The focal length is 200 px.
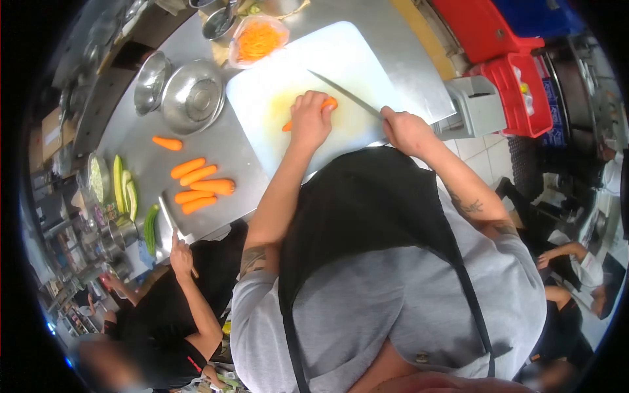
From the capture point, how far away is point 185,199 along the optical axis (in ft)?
1.767

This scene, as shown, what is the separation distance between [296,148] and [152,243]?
2.490ft

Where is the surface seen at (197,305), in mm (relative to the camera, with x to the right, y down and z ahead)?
(-421, 358, 468)

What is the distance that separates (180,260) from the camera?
1.666 feet

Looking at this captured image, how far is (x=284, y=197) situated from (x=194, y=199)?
38.6 cm

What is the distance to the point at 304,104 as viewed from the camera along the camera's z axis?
0.398 meters

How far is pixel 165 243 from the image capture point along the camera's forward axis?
610 millimetres

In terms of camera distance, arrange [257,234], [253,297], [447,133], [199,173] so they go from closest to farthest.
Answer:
1. [253,297]
2. [257,234]
3. [199,173]
4. [447,133]

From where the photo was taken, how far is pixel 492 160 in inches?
48.84

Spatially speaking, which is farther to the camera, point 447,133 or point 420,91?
point 447,133

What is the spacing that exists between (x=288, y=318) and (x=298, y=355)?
0.138 feet

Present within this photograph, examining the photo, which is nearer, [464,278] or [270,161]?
[464,278]

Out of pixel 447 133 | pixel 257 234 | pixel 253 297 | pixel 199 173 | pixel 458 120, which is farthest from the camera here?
pixel 458 120

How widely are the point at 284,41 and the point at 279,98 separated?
0.169m

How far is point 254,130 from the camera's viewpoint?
1.572 feet

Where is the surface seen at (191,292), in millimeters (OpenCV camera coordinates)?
(-445, 319, 481)

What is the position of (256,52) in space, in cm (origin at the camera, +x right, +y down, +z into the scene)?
(-18.6, -36.0, 39.4)

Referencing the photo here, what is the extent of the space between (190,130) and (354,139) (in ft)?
1.596

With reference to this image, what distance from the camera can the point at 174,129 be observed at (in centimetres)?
47.4

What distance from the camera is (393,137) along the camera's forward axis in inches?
14.85

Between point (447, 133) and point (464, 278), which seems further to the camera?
point (447, 133)

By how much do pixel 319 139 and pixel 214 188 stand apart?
1.134 feet

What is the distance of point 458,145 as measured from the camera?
1246 millimetres
